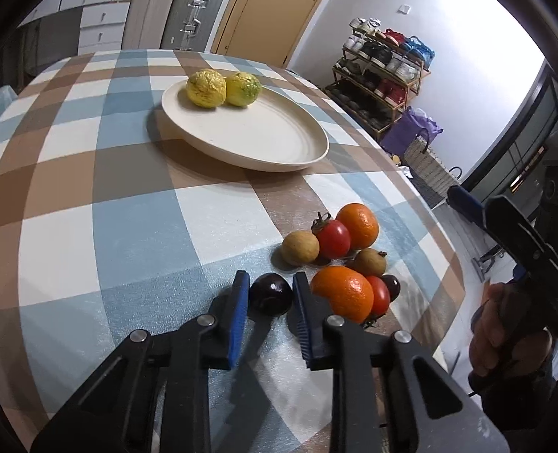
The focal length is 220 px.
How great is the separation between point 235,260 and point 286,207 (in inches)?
2.82

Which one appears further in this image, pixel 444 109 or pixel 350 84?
pixel 350 84

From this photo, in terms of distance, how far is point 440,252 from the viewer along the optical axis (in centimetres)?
28.7

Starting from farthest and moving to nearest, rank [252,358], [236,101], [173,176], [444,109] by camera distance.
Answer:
1. [444,109]
2. [236,101]
3. [173,176]
4. [252,358]

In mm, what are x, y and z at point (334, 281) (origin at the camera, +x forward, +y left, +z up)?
(123, -31, -32)

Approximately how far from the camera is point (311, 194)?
21.9 centimetres

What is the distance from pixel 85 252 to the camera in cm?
9.8

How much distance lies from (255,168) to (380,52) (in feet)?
5.53

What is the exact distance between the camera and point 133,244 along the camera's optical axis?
0.12 m

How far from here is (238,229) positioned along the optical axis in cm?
15.9

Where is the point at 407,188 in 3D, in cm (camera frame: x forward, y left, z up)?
(36.1, -23.8, 6.8)

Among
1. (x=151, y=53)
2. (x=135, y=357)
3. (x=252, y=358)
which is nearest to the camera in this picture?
(x=135, y=357)

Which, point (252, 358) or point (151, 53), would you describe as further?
point (151, 53)

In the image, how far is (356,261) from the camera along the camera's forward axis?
174 mm

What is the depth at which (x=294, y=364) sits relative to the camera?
0.12 meters

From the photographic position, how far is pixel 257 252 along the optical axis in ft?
0.51

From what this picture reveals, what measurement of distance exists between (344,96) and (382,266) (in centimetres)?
177.8

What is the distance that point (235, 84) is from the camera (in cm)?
23.2

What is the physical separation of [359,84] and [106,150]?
178.0 centimetres

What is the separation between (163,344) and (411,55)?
5.841ft

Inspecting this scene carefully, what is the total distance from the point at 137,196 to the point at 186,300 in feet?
0.27

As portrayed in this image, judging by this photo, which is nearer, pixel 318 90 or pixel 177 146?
pixel 177 146

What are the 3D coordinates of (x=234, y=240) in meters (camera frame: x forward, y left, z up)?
(0.152, 0.031, -0.010)
